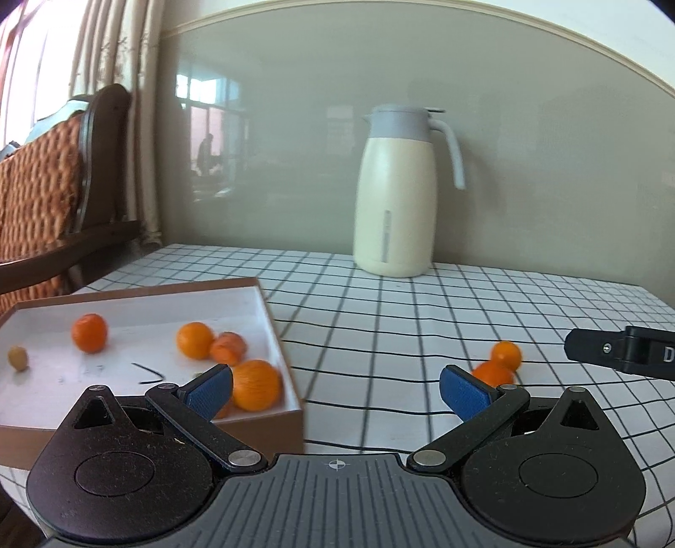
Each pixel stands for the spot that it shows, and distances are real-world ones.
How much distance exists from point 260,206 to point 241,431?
54.9cm

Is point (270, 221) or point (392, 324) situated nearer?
point (392, 324)

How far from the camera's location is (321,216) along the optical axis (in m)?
0.614

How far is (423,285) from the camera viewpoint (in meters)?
0.465

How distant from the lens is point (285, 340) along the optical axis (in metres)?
0.313

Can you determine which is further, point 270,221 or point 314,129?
point 270,221

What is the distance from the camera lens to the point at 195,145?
0.600 meters

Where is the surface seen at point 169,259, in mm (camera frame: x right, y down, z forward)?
(-324, -62, 547)

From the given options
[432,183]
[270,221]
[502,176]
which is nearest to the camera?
[432,183]

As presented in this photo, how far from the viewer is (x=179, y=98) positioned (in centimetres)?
56.2

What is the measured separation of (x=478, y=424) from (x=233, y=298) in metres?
0.302

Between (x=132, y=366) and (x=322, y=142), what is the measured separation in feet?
1.665

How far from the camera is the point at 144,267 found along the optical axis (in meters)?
0.501

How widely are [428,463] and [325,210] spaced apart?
1.922 feet

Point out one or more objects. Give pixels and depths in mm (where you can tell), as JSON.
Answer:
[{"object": "cream thermos jug", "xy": [394, 194], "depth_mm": 443}, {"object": "counter", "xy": [422, 320], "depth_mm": 362}, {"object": "wooden sofa", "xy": [46, 189]}, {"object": "brown-walled white tray", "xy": [270, 324], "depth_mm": 253}]

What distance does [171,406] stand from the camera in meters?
0.077

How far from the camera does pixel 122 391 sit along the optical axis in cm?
21.0

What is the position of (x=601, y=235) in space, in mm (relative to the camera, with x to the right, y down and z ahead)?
(589, -125, 510)
